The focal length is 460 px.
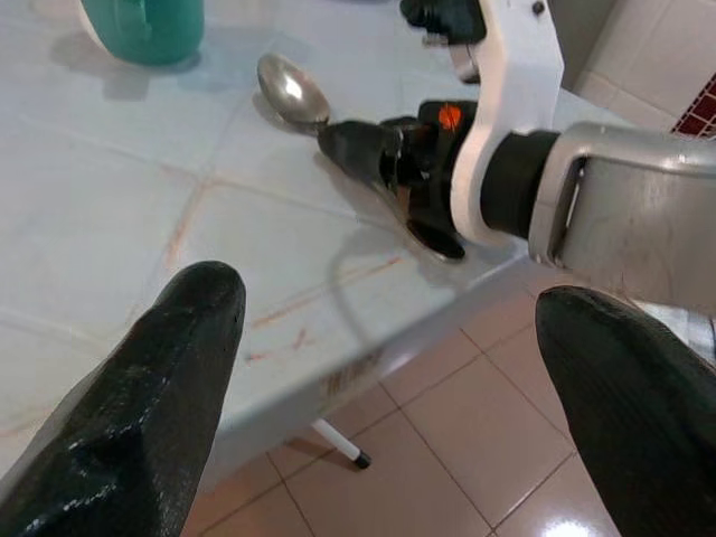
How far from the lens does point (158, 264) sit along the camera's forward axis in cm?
18.3

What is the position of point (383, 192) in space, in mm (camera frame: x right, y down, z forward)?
(9, -39, 234)

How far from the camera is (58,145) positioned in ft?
0.741

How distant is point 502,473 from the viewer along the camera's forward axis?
89.0 cm

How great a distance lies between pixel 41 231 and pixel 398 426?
833 mm

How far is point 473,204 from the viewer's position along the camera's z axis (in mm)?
194

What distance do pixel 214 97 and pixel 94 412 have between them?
0.897 ft

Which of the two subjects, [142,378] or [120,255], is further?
[120,255]

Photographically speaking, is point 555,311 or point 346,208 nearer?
point 555,311

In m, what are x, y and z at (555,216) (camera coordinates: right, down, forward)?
(0.070, -0.019, 0.166)

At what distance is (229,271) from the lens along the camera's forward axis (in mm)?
94

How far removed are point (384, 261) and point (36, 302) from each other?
137 mm

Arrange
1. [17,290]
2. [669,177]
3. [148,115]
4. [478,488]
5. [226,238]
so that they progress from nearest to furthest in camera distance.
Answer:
1. [669,177]
2. [17,290]
3. [226,238]
4. [148,115]
5. [478,488]

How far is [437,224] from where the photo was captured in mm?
218

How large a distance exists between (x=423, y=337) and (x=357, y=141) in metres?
0.104

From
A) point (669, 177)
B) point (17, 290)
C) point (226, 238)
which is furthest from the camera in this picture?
point (226, 238)

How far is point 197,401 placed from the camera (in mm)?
72

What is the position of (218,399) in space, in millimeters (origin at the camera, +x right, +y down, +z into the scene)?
(-28, 25, 86)

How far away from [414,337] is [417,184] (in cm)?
7.1

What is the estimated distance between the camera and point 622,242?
149mm

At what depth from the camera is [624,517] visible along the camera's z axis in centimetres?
7.0

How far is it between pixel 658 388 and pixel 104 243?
0.642 feet
